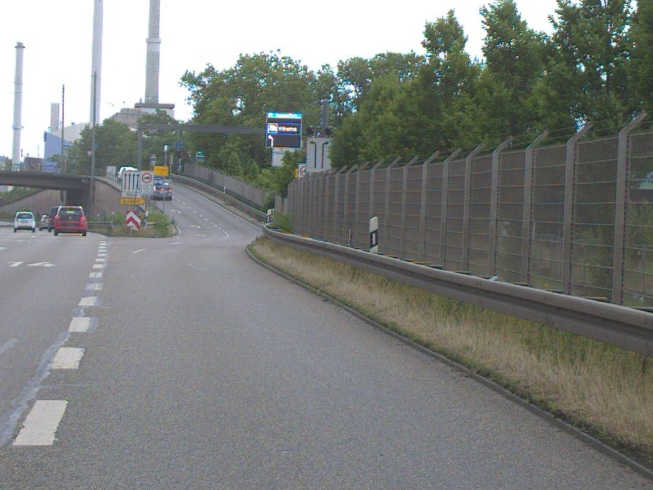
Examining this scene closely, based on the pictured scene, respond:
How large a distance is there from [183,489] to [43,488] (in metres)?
0.76

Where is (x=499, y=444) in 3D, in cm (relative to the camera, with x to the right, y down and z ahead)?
(111, 126, 1425)

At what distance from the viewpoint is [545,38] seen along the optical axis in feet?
144

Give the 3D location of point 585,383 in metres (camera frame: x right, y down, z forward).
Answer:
(1.96, 1.04, 17.00)

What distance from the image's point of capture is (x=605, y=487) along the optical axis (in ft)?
40.1

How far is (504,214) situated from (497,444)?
48.2ft

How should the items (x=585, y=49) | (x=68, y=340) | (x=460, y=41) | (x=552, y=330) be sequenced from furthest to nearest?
(x=460, y=41), (x=585, y=49), (x=68, y=340), (x=552, y=330)

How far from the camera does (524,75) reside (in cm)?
4406

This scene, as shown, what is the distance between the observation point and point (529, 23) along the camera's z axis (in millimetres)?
44323

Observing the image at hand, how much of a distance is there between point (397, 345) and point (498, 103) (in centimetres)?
1969

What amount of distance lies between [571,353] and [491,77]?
3302 centimetres

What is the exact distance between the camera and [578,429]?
48.7 ft

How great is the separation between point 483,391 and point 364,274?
20.5 metres

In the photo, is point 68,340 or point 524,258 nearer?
point 68,340

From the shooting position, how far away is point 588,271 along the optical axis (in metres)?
22.8

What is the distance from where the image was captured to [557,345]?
19638 mm

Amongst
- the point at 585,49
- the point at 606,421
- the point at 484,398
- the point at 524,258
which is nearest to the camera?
the point at 606,421

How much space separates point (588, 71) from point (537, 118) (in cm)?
766

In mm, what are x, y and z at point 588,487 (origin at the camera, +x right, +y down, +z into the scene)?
(1432, 1312, 12216)

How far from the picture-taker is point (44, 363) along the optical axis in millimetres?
20814

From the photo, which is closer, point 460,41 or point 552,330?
point 552,330

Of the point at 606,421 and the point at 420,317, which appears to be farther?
the point at 420,317

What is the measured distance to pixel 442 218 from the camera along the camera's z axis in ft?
116
